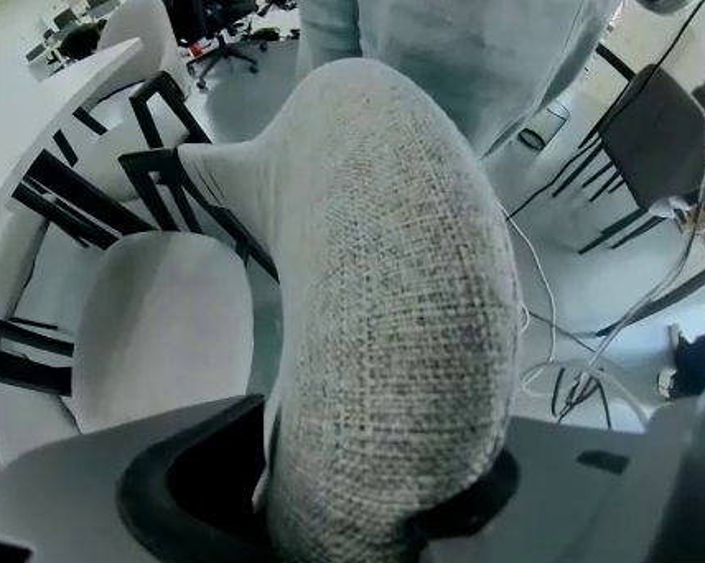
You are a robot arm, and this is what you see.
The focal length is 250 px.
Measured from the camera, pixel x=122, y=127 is 19.1 in away.
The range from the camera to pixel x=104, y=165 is 17.0 in.
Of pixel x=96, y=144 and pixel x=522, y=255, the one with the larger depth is pixel x=522, y=255.
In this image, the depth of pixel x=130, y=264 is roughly 14.2 in.
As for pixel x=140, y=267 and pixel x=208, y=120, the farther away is pixel x=208, y=120.
